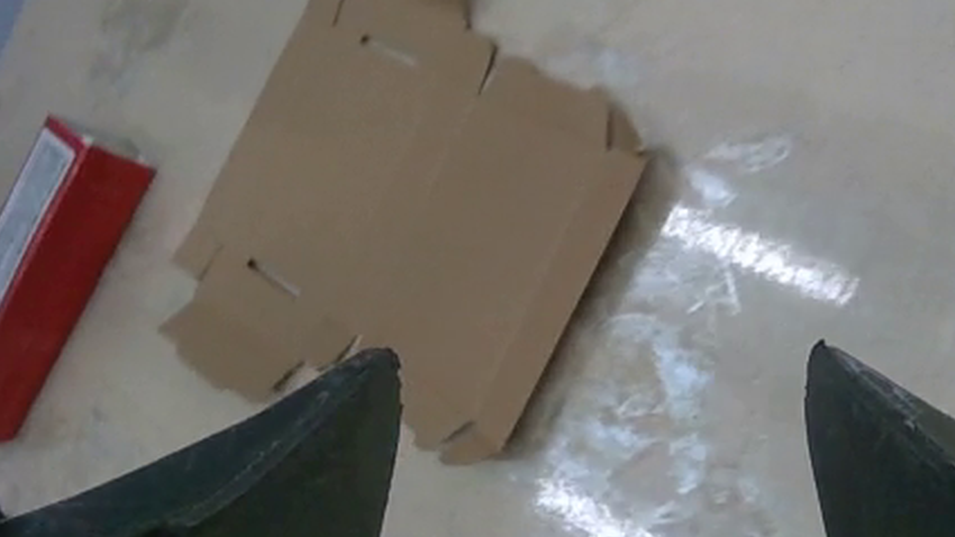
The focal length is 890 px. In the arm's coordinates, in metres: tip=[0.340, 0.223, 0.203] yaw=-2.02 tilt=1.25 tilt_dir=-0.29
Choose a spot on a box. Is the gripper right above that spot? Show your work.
Box: pixel (82, 183)
Spot straight below the gripper: (834, 465)
Gap right in the image: about -0.379 m
Gap up in the image: about 0.162 m
Image right, in the arm's axes = (cos(yaw), sin(yaw)) = (cos(-2.02), sin(-2.02)) = (-0.434, -0.901)
Image up, in the arm's axes = (-sin(yaw), cos(yaw)) = (0.901, -0.434)
Move = gap right * image right + gap up * image up = -0.379 * (-0.434, -0.901) + 0.162 * (0.901, -0.434) = (0.310, 0.271) m
New position = tip + move = (0.340, 0.223) + (0.310, 0.271) = (0.650, 0.494) m
Distance to move = sqrt(0.310^2 + 0.271^2) = 0.412 m
Lined up (within 0.02 m)? 0.412 >= 0.02, so no
